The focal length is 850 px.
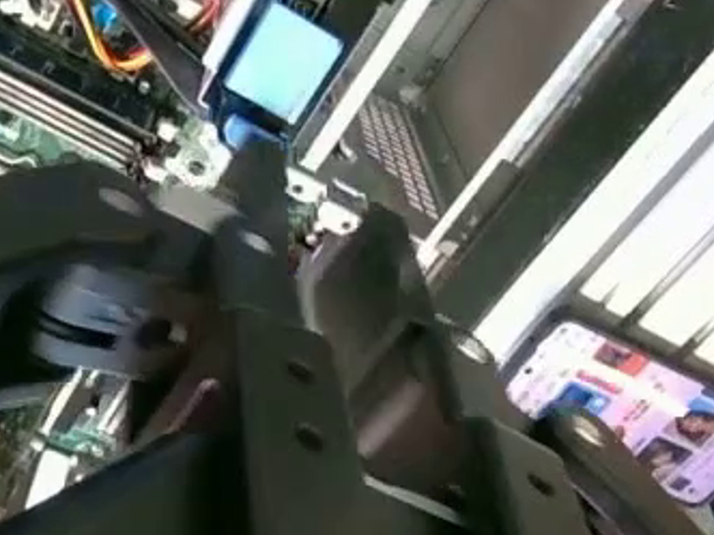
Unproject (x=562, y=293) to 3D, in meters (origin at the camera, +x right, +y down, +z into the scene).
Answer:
(0.106, 0.014, 0.460)

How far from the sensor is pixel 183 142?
0.378 m

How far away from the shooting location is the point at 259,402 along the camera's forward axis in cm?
8.2

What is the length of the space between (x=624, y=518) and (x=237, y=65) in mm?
159

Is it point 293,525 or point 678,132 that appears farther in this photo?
point 678,132

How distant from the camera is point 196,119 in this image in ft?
1.229

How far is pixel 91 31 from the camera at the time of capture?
1.013 ft

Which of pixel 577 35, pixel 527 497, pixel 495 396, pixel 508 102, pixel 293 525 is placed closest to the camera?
pixel 293 525

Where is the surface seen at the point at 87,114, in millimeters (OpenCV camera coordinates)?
(-118, -67, 361)

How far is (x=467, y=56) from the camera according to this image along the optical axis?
36.0cm

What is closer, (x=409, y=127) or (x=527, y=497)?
(x=527, y=497)

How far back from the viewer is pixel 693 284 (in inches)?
18.29

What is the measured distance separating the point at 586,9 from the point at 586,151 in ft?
0.227

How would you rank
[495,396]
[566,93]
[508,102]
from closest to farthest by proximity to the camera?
[495,396] < [566,93] < [508,102]

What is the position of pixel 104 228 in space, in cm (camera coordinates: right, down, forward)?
(-3.0, -0.5, 10.0)

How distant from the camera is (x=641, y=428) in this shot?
495 mm

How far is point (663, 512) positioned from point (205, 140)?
0.989 feet

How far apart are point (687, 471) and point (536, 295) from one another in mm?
153

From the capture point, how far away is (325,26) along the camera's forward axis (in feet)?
0.741

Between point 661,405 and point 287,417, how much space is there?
0.444 metres

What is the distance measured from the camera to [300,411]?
0.275 ft

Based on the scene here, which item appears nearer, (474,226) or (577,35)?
(474,226)

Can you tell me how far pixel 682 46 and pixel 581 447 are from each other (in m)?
0.134
